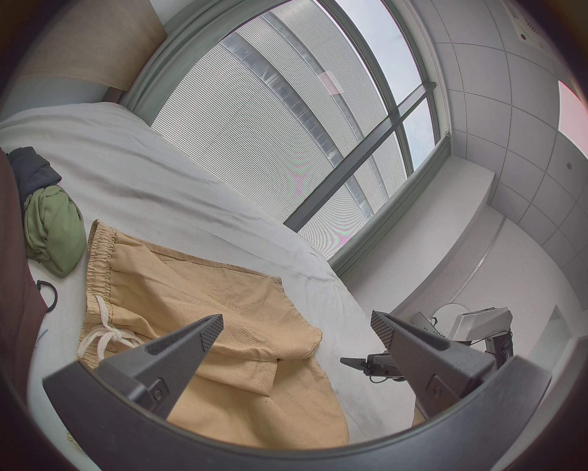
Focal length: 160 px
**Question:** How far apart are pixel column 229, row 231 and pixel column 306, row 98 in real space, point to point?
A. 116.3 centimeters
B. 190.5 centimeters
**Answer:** A.

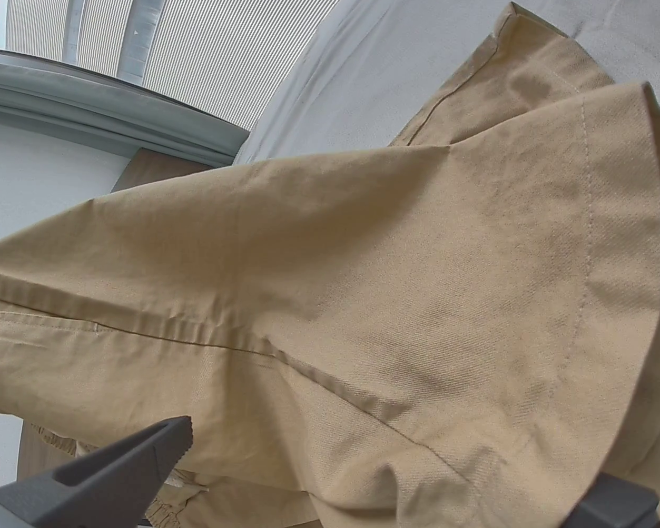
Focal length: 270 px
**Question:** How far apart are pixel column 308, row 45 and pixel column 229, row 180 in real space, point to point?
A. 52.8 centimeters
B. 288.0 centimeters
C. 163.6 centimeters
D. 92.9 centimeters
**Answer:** D.

